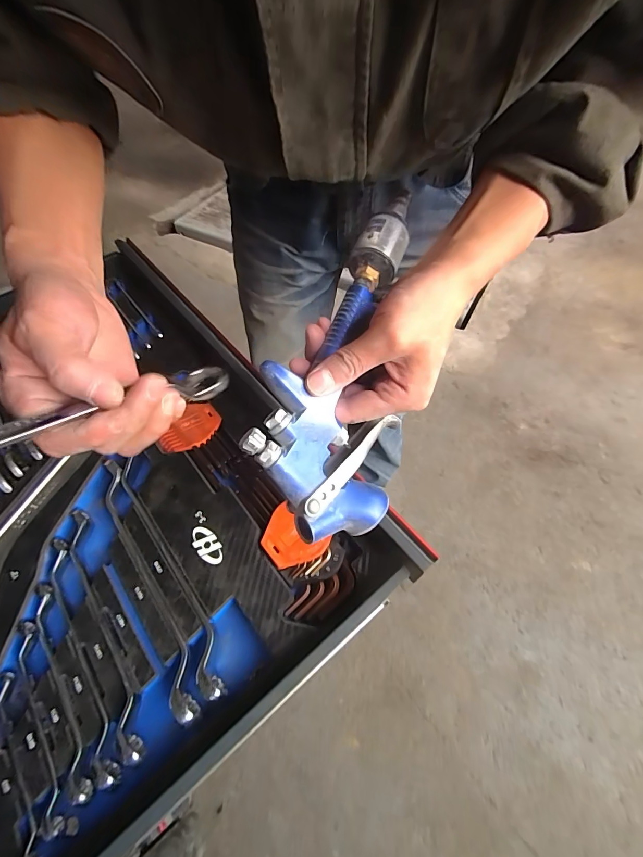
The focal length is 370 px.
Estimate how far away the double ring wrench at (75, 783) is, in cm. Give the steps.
Edges: (42, 584), (82, 804)
Physical size across the view ≈ 16.6 cm
Size in the image = √((82 − 42)² + (804 − 584)²) = 224 px
Depth = focal length × physical size ÷ size in the image = 370 × 16.6 ÷ 224 = 27.4 cm
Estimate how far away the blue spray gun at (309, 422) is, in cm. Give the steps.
Edges: (402, 197), (354, 537)
Physical size across the view ≈ 23.3 cm
Size in the image = √((402 − 354)² + (537 − 197)²) = 343 px
Depth = focal length × physical size ÷ size in the image = 370 × 23.3 ÷ 343 = 25.1 cm
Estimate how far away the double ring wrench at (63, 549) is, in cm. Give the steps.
Edges: (59, 539), (106, 790)
Physical size across the view ≈ 20.0 cm
Size in the image = √((106 − 59)² + (790 − 539)²) = 255 px
Depth = focal length × physical size ÷ size in the image = 370 × 20.0 ÷ 255 = 29.0 cm
